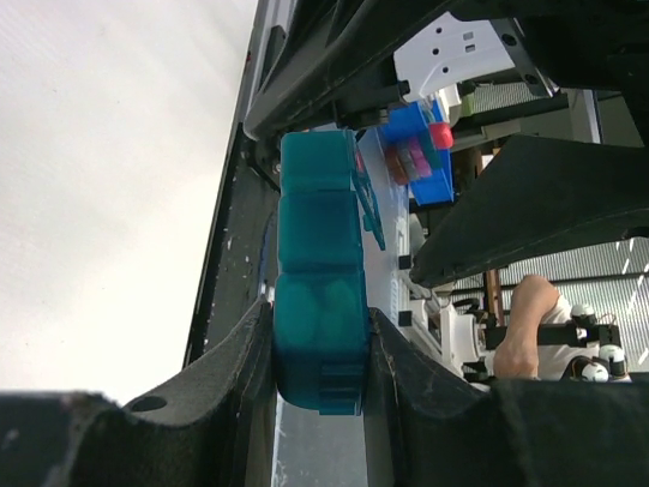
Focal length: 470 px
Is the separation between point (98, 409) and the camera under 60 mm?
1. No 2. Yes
2
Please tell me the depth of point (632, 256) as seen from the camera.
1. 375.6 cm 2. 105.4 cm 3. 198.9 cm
1
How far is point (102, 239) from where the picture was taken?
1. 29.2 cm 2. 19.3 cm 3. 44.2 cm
1
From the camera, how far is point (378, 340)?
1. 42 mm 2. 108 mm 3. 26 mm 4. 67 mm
2
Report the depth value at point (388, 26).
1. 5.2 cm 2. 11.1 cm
2
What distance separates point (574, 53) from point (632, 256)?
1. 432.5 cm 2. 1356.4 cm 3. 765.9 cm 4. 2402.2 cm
1
